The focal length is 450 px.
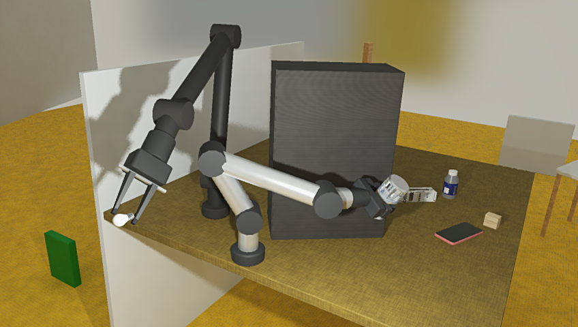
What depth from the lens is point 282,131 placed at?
3.978 feet

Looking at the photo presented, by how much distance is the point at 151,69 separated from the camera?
149.5 centimetres

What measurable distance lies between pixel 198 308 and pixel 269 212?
0.90 m

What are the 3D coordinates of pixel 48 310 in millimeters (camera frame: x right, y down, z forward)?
(-1090, 666, 2040)

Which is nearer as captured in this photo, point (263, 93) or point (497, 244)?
point (497, 244)

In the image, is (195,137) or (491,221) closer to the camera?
(491,221)

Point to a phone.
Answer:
(459,233)

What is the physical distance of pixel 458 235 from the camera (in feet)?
4.55

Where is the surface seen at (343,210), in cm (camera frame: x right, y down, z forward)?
(15.9, 13.7, 132.0)

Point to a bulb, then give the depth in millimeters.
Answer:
(122, 219), 934 millimeters

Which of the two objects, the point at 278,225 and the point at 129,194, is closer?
the point at 278,225

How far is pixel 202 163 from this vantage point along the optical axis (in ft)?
3.54

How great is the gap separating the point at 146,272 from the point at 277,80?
0.96 metres

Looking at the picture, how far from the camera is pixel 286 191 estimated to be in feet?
3.52

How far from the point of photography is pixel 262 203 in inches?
61.23

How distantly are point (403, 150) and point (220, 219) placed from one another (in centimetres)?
106.6

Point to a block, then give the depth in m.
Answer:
(492,220), 1.449 m

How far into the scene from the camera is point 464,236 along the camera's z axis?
4.526 feet

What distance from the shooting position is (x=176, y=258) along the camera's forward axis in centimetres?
182.4

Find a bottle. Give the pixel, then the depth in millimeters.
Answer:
(450, 184), 1634 millimeters

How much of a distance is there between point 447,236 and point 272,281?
581 millimetres
